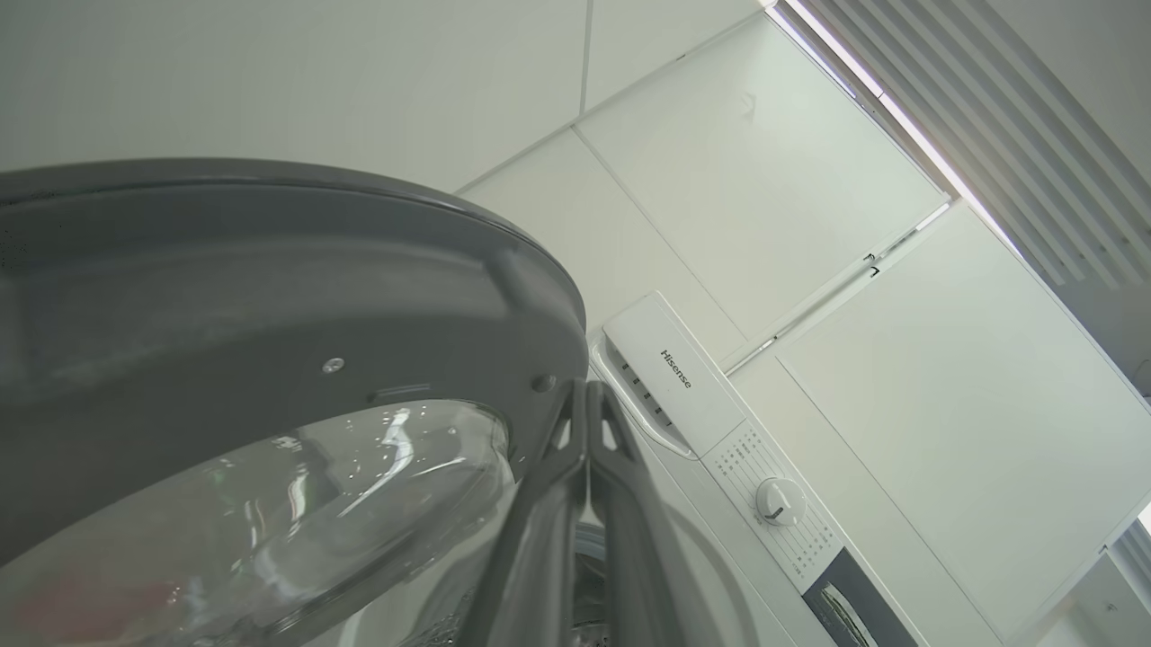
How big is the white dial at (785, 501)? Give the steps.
Actual span: about 5.3 cm
Edges: (755, 501), (806, 501)
Span in pixels = 806 - 755 = 51 px
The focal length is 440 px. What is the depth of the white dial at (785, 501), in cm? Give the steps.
Depth = focal length * actual span / span in pixels = 440 * 5.3 / 51 = 45.7 cm
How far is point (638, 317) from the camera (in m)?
0.460
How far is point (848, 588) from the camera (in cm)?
43.9
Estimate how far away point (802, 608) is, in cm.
43.0
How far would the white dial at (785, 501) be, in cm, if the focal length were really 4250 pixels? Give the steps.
Depth = focal length * actual span / span in pixels = 4250 * 5.3 / 51 = 441.7 cm
